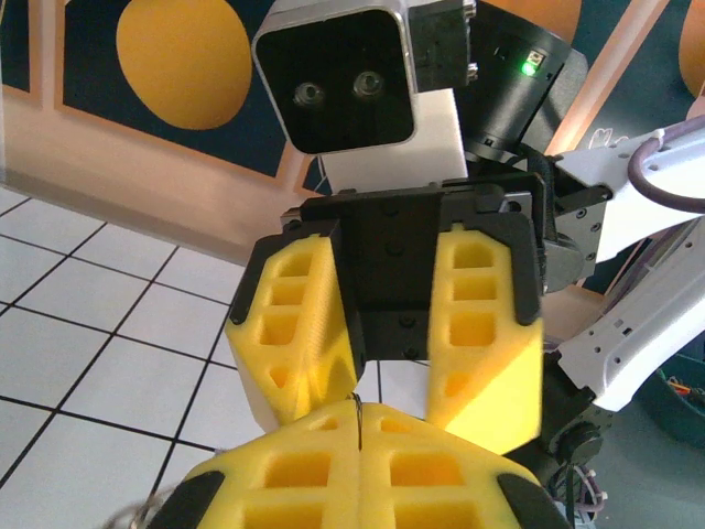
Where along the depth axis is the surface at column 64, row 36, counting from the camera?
About 55.9 cm
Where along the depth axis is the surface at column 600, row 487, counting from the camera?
About 52.2 cm
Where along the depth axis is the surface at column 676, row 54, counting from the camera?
About 55.9 cm
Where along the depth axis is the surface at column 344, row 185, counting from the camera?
About 16.9 cm
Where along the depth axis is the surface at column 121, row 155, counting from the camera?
About 63.6 cm
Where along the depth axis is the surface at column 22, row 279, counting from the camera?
About 46.3 cm
